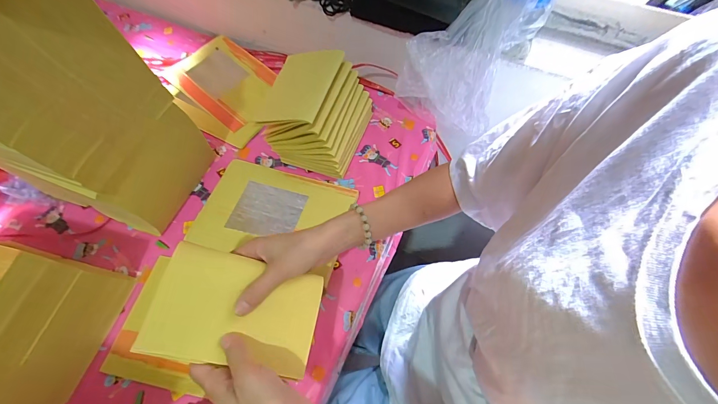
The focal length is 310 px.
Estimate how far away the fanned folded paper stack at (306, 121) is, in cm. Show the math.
Edges: (341, 50), (287, 164)
Physical span ~ 21.7 cm
Apparent span = sqrt((341 - 287)**2 + (164 - 50)**2) = 126 px
Depth = focal length * physical span / apparent span = 310 * 21.7 / 126 = 53.4 cm
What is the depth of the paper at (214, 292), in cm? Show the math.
Edges: (153, 294), (314, 332)
Physical span ~ 17.2 cm
Apparent span = sqrt((314 - 153)**2 + (332 - 294)**2) = 165 px
Depth = focal length * physical span / apparent span = 310 * 17.2 / 165 = 32.3 cm
